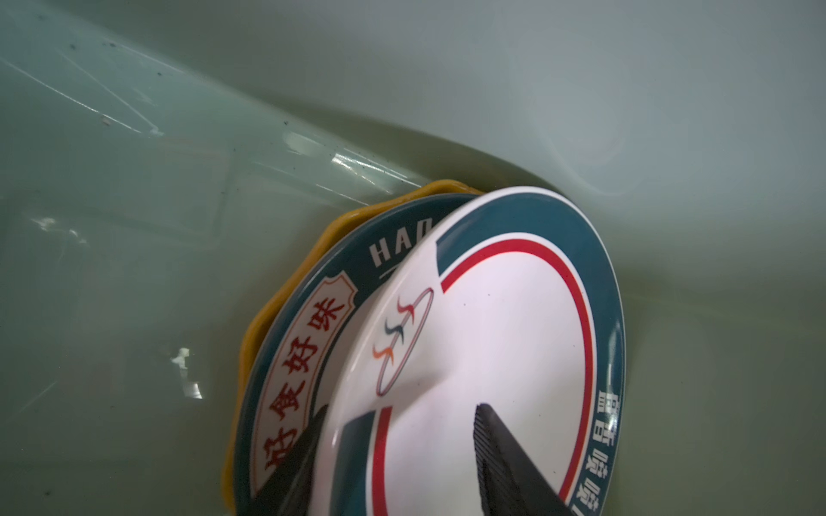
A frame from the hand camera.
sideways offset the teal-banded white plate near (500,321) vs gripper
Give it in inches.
right by 1.7 inches
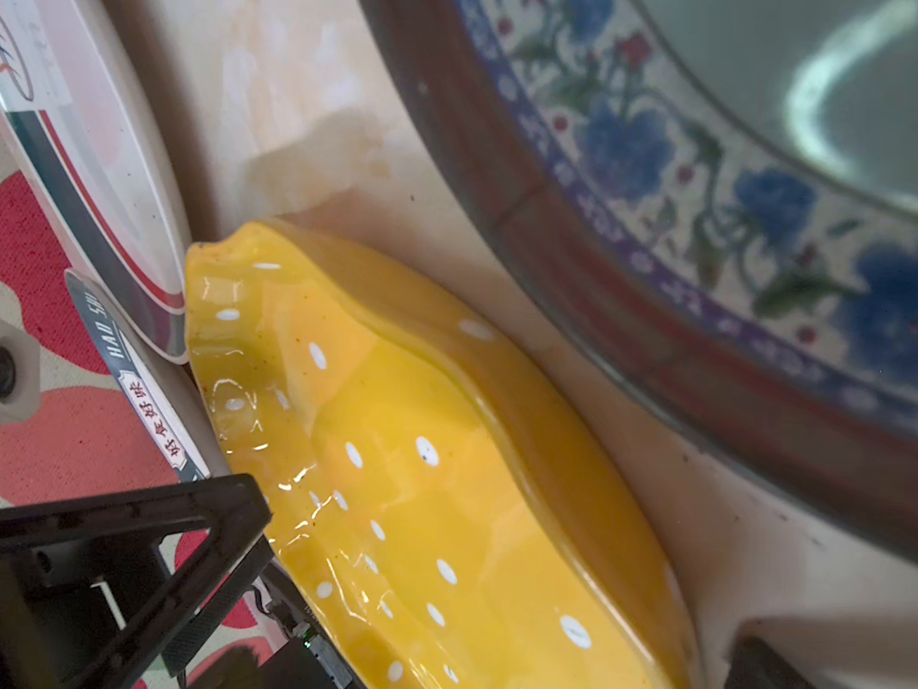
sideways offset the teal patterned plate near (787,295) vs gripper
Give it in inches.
right by 1.3 inches
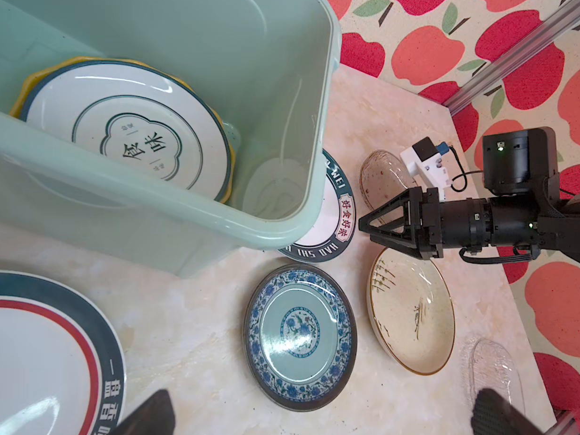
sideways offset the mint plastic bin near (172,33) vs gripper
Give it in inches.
left by 6.1 inches
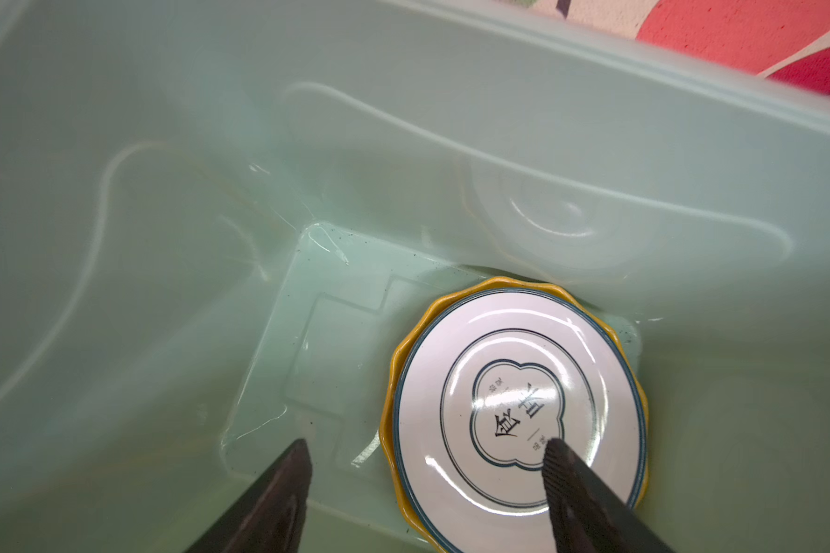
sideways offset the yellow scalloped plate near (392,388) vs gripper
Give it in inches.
left by 1.0 inches
